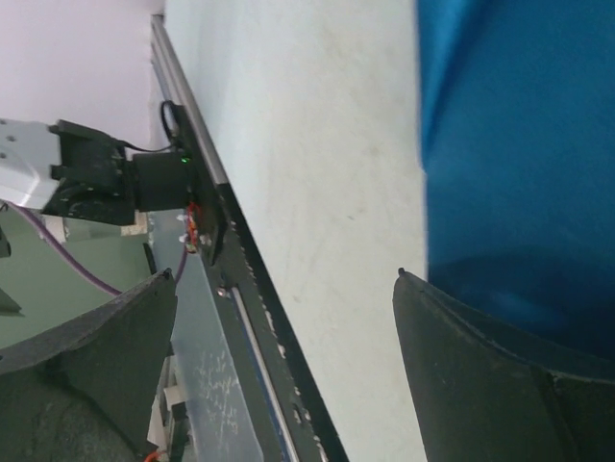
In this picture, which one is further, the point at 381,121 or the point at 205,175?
the point at 205,175

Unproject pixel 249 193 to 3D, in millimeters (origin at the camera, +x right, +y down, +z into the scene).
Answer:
(-47, -29, 328)

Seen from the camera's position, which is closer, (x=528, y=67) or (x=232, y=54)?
(x=528, y=67)

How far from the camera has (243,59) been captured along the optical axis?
1.004ft

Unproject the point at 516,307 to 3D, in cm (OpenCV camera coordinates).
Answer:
(6.4, 2.3, 12.9)

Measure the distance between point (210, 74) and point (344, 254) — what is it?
0.255m

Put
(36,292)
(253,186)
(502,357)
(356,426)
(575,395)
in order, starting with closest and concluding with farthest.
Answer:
(575,395)
(502,357)
(356,426)
(253,186)
(36,292)

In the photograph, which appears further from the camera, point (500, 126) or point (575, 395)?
point (500, 126)

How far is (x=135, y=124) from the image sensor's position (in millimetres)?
722

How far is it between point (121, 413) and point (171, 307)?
0.155ft

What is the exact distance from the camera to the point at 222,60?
34.8cm

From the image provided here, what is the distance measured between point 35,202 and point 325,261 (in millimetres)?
278

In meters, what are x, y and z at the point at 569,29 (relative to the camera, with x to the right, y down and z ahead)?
(0.066, -0.051, 0.106)

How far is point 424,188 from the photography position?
0.519ft

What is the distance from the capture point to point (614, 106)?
0.100 m

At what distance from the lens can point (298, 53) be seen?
0.758 feet

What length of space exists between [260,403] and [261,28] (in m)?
0.291

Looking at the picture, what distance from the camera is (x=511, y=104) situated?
0.123 meters

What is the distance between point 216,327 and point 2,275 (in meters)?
0.783

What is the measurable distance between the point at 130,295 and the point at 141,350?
1.6cm

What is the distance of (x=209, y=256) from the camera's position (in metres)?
0.423

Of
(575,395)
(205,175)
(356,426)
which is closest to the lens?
(575,395)

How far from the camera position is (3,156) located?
316 millimetres
